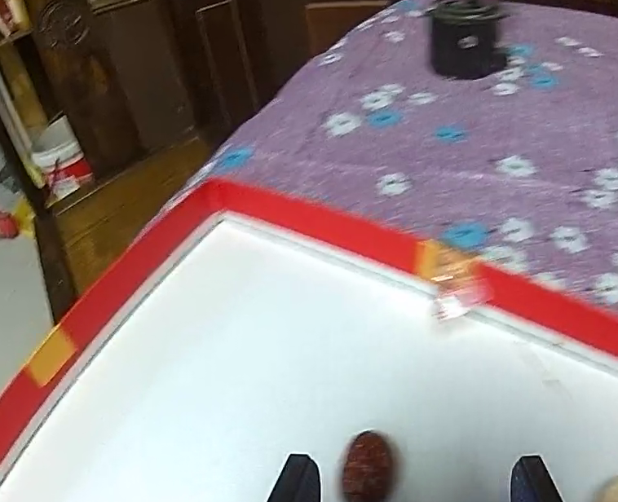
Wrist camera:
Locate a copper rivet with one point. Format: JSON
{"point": null}
